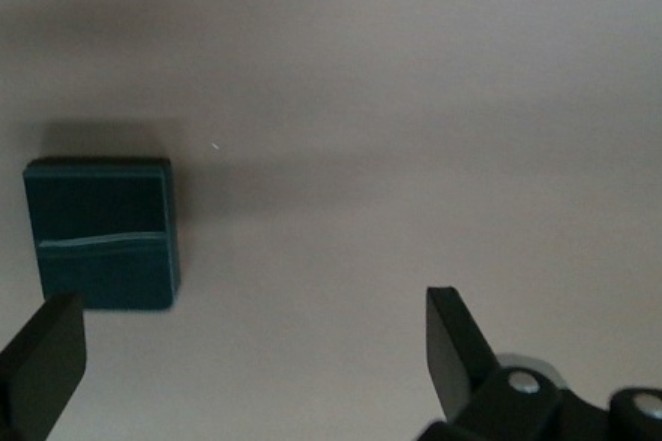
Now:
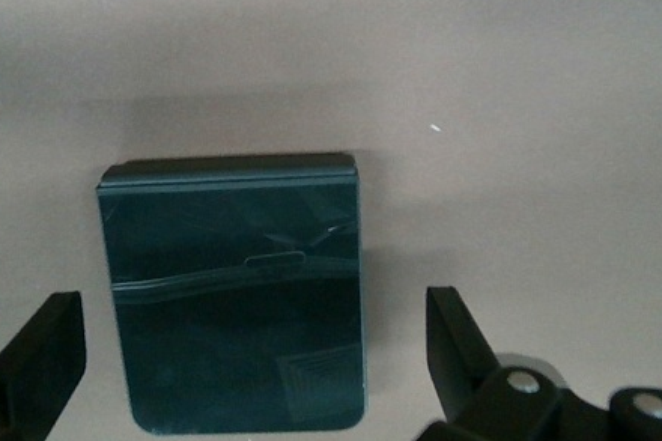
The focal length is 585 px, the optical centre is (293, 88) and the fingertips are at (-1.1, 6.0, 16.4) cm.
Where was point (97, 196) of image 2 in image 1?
[23, 179]
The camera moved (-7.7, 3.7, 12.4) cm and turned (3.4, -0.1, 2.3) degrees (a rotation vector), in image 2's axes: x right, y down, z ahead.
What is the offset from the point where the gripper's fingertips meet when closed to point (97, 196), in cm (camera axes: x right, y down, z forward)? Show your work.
Match in image 1: (23, 179)
Lens distortion: small
Corrected for the turn = (23, 179) rotated by (-3.4, 0.1, -2.3) degrees = (26, 226)
Disparity in x = 26 − 97 = -71 px
Pixels from centre = 26 − 293 = -267 px
Depth = (focal length × move right − pixels from centre × move ahead) ÷ disparity = (585 × (-7.7) − (-267) × 12.4) ÷ (-71) = (-4504.5 − (-3310.8)) ÷ (-71) = -1193.7 ÷ (-71) = 16.8 cm
Right of the camera = (x − centre x) × depth ÷ focal length = (97 − 293) × 16.8 ÷ 585 = -5.6 cm
Down from the camera = (y − centre y) × depth ÷ focal length = (196 − 88) × 16.8 ÷ 585 = 3.1 cm
Offset = (right, down, depth) − fingertips = (-5.6, 3.1, 16.8) − (-1.1, 6.0, 16.4) = (-4.5, -2.9, 0.4) cm
Between the fingers? no
